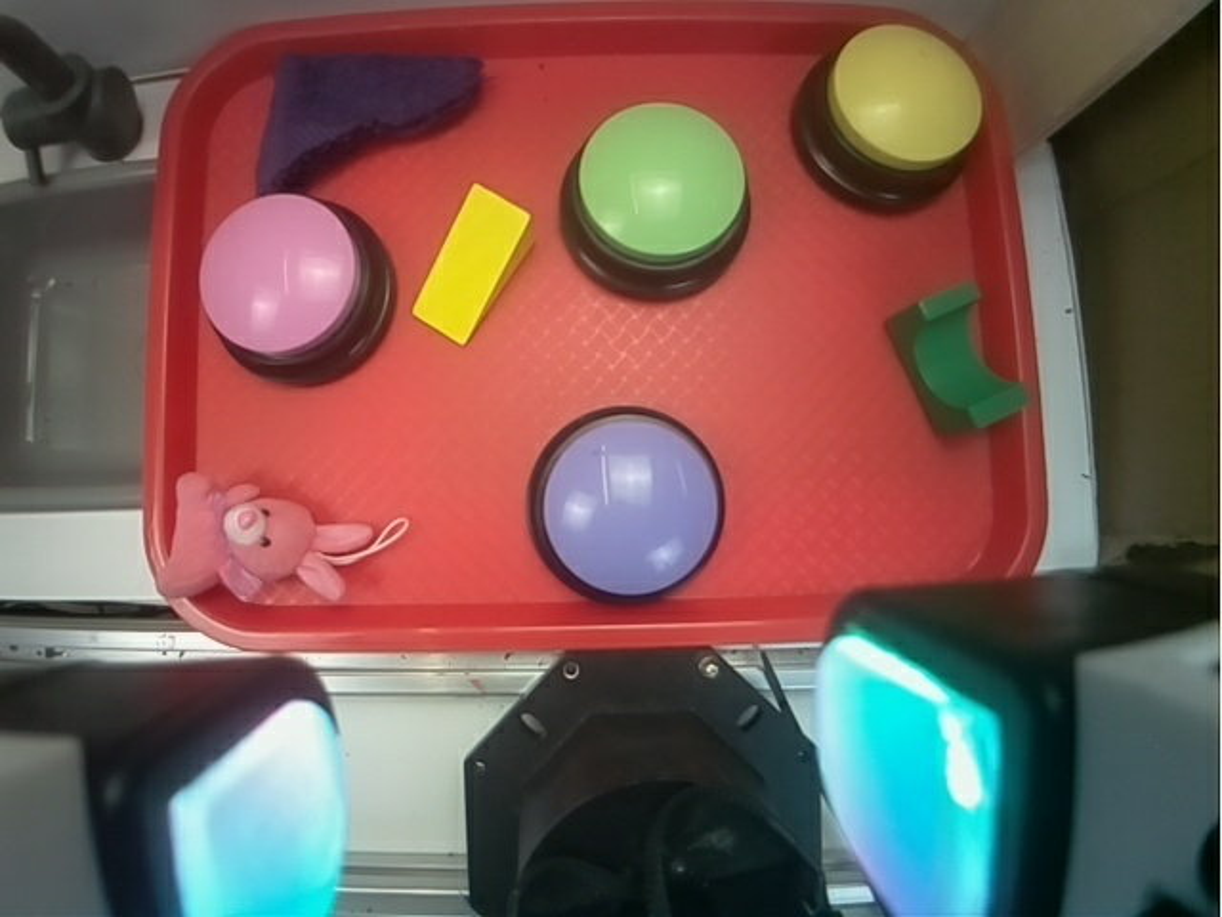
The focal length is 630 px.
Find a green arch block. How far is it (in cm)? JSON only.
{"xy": [957, 358], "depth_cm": 27.2}
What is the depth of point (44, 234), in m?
0.30
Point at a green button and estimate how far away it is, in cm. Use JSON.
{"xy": [663, 188], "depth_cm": 25.9}
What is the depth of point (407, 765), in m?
0.28
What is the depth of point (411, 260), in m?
0.29
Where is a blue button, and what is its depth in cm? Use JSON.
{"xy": [629, 505], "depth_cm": 24.7}
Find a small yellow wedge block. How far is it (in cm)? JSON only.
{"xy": [474, 264], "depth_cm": 27.5}
